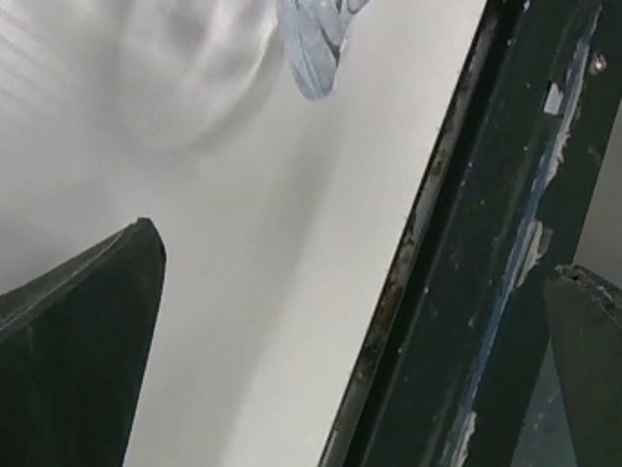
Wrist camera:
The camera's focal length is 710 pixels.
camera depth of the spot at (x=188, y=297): 20.0 centimetres.
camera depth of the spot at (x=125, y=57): 17.3 centimetres.
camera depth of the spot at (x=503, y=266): 32.6 centimetres.
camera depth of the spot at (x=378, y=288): 26.1 centimetres.
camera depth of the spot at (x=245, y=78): 20.0 centimetres.
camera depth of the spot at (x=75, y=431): 11.0 centimetres.
